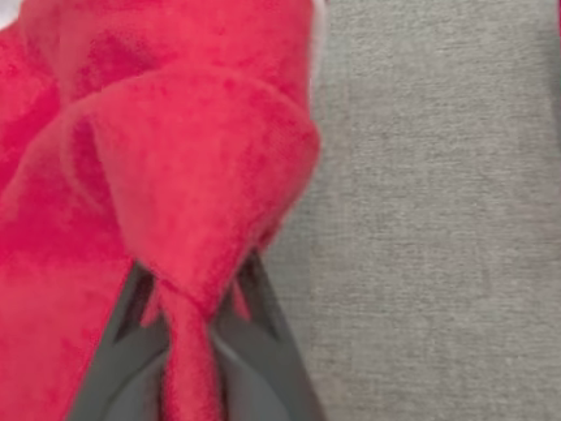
| pixel (384, 63) camera depth | 8.8 inches |
| pixel (353, 120) observed depth | 8.5 inches |
| distance from camera to pixel (451, 338) | 7.2 inches |
| camera-to-pixel (453, 176) distance | 8.0 inches |
